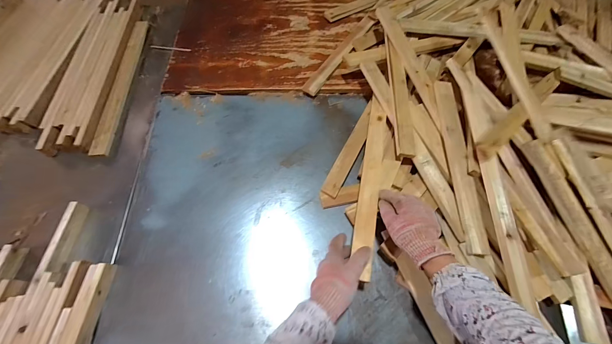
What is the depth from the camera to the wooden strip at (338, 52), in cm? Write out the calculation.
Opposite edges: (372, 18), (306, 93)
Real size parallel to the image plane ≈ 30.9 cm
Size in the image = √((372 − 306)² + (93 − 18)²) = 100 px
Focal length ≈ 260 px
Depth = focal length × real size ÷ size in the image = 260 × 30.9 ÷ 100 = 80.3 cm
